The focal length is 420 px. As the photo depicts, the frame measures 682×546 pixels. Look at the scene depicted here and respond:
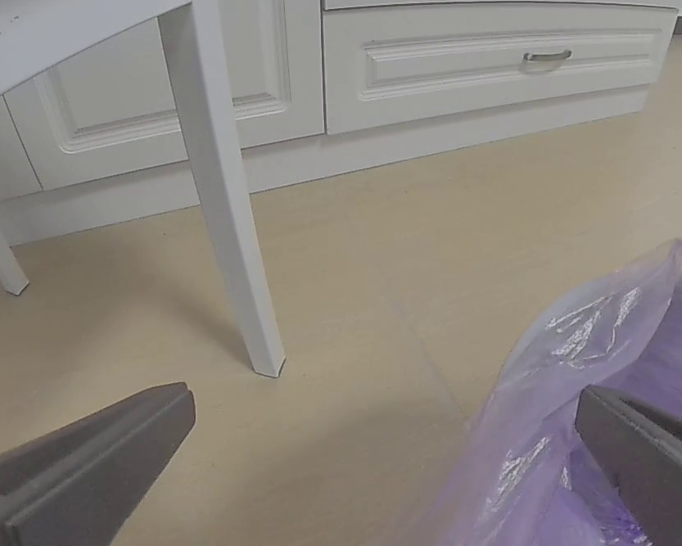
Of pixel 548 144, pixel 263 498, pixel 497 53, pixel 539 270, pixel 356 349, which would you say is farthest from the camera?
pixel 548 144

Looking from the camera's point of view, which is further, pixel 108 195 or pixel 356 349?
pixel 108 195

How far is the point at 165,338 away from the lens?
0.46 metres

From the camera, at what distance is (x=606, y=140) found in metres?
0.72

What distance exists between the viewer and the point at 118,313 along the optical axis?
48.3 centimetres

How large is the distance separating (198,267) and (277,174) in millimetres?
186

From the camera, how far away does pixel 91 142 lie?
1.586ft

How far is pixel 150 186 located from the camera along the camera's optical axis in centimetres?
56.5

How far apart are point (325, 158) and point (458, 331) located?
0.33 m

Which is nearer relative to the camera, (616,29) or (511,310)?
(511,310)

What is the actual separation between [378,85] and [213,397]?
44.8 centimetres

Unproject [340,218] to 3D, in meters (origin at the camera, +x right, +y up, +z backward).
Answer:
(-0.002, 0.075, -0.589)

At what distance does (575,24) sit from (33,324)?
92.1 cm

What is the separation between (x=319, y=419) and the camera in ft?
1.31

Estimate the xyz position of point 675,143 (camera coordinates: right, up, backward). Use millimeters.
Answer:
(715, 248, -714)

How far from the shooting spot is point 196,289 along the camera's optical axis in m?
0.51

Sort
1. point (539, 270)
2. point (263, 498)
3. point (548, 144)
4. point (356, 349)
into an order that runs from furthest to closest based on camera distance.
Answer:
point (548, 144) > point (539, 270) > point (356, 349) > point (263, 498)

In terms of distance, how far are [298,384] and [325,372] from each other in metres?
0.03

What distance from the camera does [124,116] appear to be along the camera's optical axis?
0.47 metres

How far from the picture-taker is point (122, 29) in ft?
0.46

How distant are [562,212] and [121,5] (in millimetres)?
612

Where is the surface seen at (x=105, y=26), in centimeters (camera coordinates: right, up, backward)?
(-9.2, 8.8, -13.2)

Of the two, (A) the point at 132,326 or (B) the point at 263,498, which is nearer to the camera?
(B) the point at 263,498
